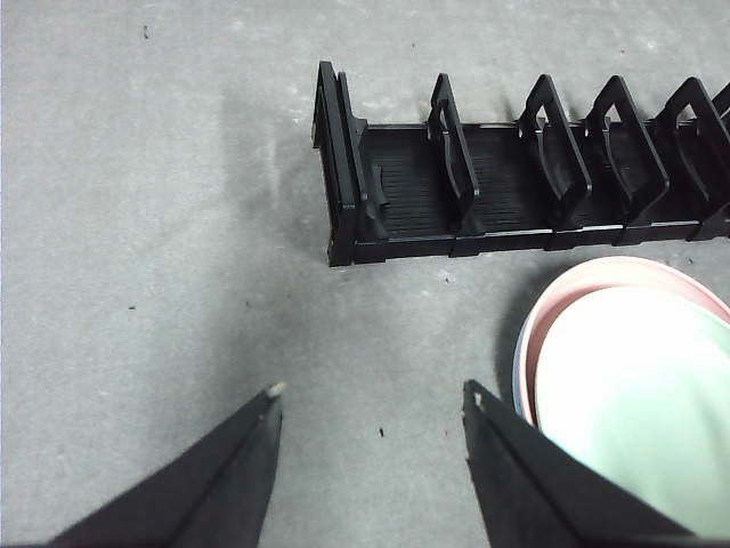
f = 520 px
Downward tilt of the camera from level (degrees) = 63
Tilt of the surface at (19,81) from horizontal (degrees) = 0
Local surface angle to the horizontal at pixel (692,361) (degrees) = 2
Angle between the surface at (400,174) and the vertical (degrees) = 84
